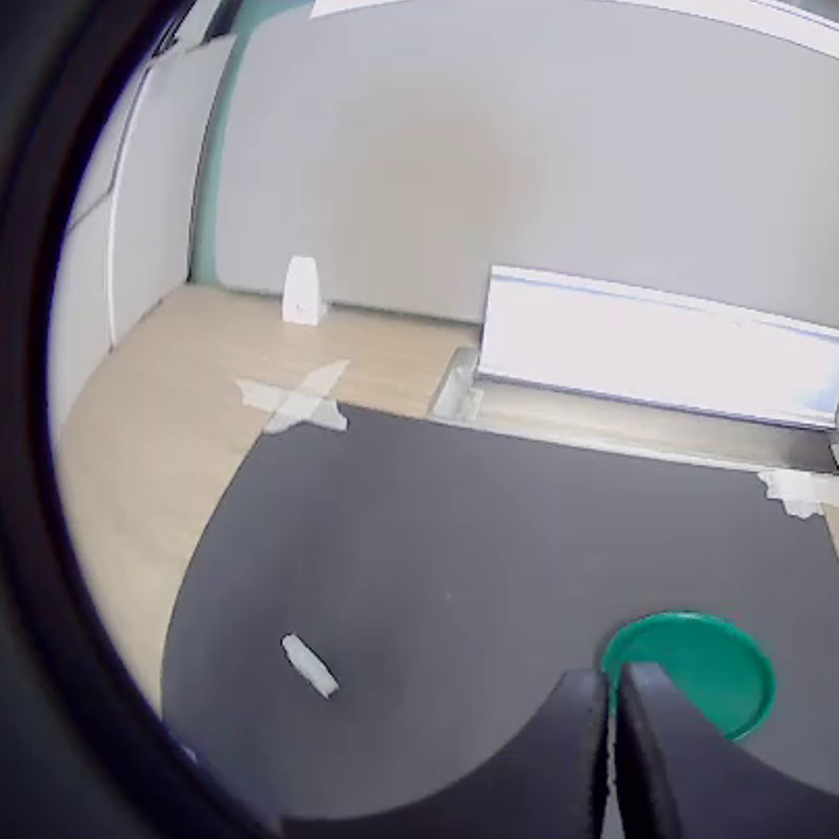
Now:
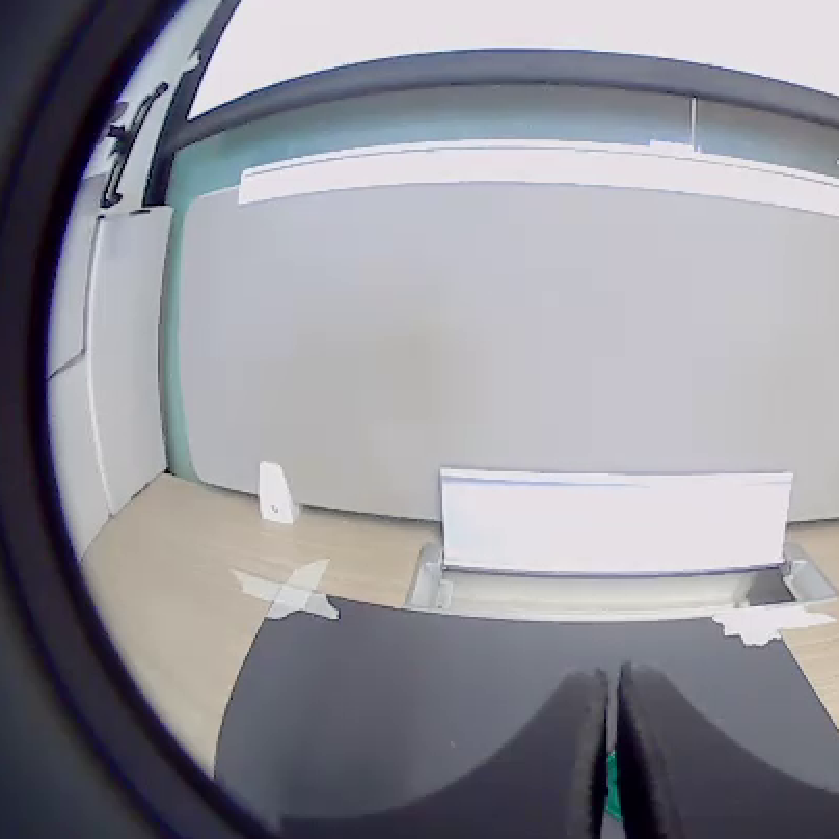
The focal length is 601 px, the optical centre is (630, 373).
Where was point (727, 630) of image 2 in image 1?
[771, 491]
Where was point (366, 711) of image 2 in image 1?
[355, 545]
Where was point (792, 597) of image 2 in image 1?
[838, 470]
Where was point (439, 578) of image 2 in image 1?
[469, 385]
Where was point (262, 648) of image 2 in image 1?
[253, 467]
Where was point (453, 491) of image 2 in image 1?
[502, 290]
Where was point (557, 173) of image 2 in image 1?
[664, 0]
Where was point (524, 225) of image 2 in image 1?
[623, 39]
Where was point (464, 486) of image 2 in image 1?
[515, 287]
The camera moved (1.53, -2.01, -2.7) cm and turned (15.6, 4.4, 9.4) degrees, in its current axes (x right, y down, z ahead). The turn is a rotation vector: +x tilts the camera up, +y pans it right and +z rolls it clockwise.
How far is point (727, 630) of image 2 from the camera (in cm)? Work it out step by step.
Match in image 1: (771, 491)
Lens distortion: too large to triangulate
Depth: about 39.0 cm
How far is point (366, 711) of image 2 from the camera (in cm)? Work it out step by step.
Match in image 1: (355, 545)
Lens distortion: too large to triangulate
Depth: about 24.7 cm
